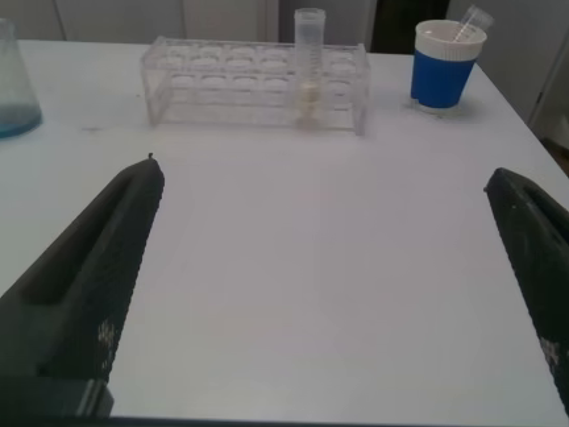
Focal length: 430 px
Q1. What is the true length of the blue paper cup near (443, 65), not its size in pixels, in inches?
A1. 4.0

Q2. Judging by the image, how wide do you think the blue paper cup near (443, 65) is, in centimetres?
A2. 6.4

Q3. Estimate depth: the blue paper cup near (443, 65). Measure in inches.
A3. 18.7

